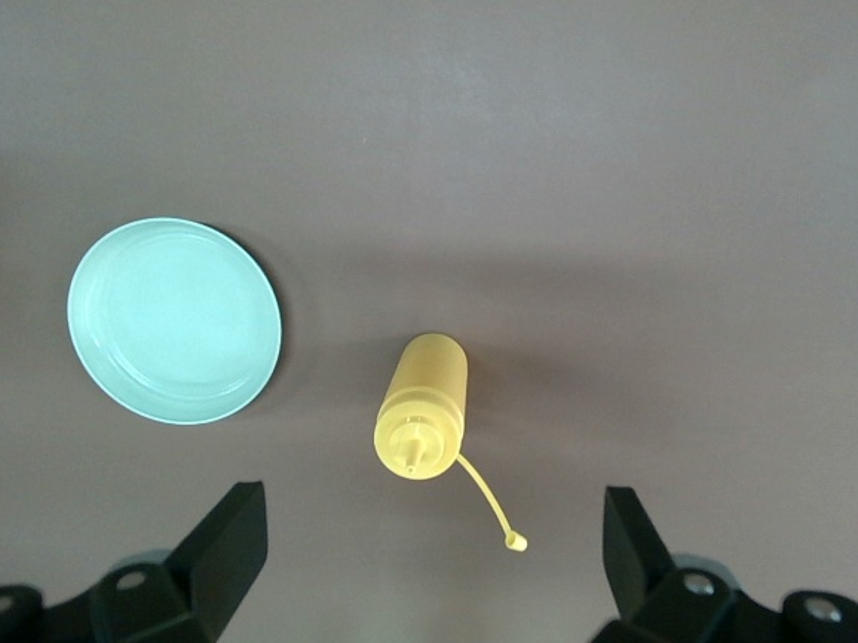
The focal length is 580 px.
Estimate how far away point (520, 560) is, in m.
0.609
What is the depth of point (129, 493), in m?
0.594
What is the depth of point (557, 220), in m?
0.534
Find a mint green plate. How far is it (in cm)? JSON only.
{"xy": [172, 312], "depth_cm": 54.7}
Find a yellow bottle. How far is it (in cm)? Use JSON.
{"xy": [420, 423], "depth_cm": 39.5}
